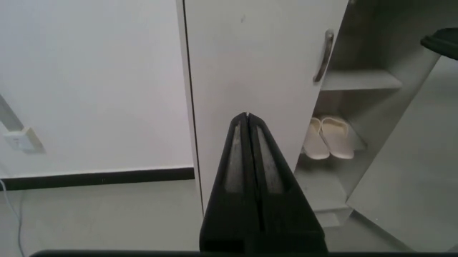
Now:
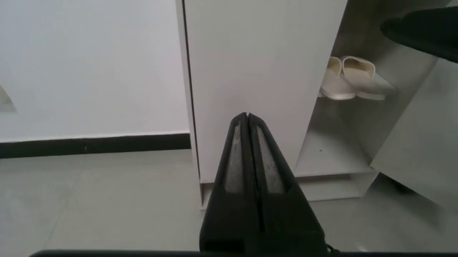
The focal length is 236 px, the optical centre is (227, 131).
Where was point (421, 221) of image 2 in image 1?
[389, 247]
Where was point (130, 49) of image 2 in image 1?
[145, 106]
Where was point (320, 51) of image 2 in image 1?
[298, 135]
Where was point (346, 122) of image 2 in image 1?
[329, 160]
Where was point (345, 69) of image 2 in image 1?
[323, 127]
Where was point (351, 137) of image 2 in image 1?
[332, 174]
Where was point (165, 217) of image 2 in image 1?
[174, 244]
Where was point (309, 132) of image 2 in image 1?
[296, 170]
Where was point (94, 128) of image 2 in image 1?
[111, 164]
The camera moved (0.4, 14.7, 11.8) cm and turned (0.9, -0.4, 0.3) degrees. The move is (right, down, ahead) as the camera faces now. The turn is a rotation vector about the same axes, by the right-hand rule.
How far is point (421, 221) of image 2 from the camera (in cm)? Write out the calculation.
Match in image 1: (389, 247)
Lens distortion: small
Corrected for the turn = (389, 247) rotated by (-0.9, 0.4, -0.3) degrees = (393, 251)
Parallax in y = 251 - 221 = 30 px
Pixels from centre = 251 - 131 = 120 px
Depth = (focal length × move down - pixels from centre × move ahead) / parallax = (236 × 14.7 - 120 × 11.8) / 30 = (3469.2 - 1416) / 30 = 2053.2 / 30 = 68.4 cm
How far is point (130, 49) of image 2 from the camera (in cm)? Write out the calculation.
Match in image 1: (145, 106)
Lens distortion: small
Corrected for the turn = (145, 106) rotated by (-0.9, 0.4, -0.3) degrees = (147, 110)
Parallax in y = 110 - 49 = 61 px
Pixels from centre = 110 - 131 = -21 px
Depth = (focal length × move down - pixels from centre × move ahead) / parallax = (236 × 14.7 - (-21) × 11.8) / 61 = (3469.2 - (-247.8)) / 61 = 3717 / 61 = 60.9 cm
